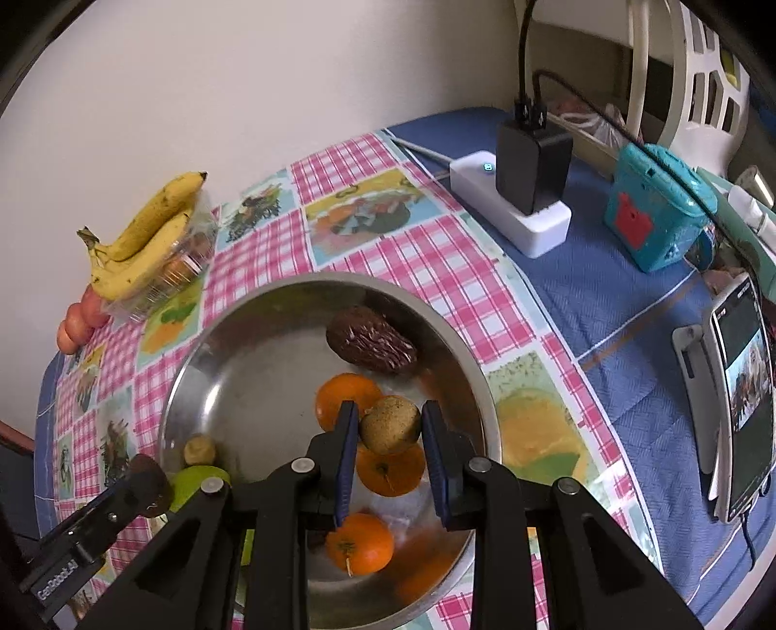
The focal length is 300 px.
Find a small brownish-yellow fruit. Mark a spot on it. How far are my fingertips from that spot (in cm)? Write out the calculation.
Where the fingertips would meet: at (389, 415), depth ~ 12.9 cm
Small brownish-yellow fruit: at (391, 424), depth ~ 10.7 cm
Forward = object depth - fingertip depth = 10.7 - 12.9 = -2.2 cm
Right of the fingertips ~ 0.1 cm
Down from the fingertips ~ -0.2 cm
Straight-line distance = sqrt(forward**2 + right**2 + down**2) = sqrt((-2.2)**2 + 0.1**2 + (-0.2)**2) = 2.2 cm
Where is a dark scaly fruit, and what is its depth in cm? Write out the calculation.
Position in the image: (371, 347)
Edges: (357, 366), (391, 325)
Size in pixels = sqrt((391 - 357)**2 + (366 - 325)**2) = 53 px
Actual size ~ 3.0 cm
Depth = focal length * actual size / size in pixels = 300 * 3.0 / 53 = 17.0 cm
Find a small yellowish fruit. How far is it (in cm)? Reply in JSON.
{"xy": [199, 448], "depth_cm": 17.4}
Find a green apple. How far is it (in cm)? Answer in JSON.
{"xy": [192, 482], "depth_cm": 14.6}
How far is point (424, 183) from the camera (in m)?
0.272
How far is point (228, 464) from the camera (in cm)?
18.4
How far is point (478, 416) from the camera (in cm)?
13.4
